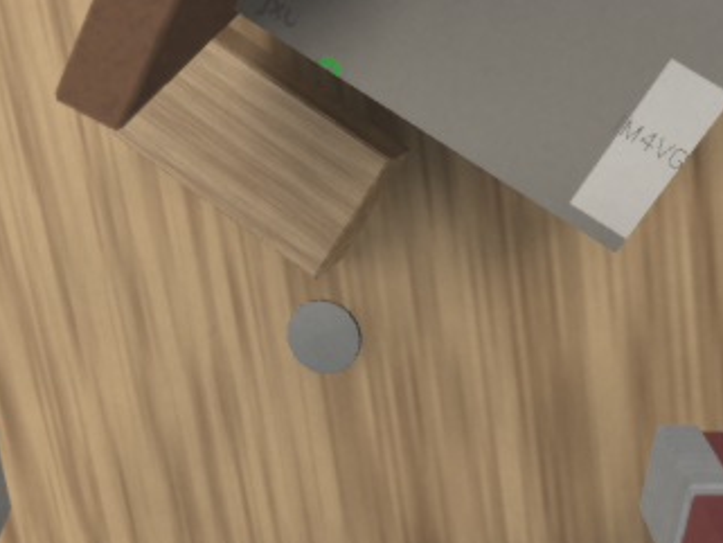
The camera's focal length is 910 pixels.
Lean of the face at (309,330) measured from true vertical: 90°
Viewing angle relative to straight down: 21°
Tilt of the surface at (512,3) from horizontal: 0°
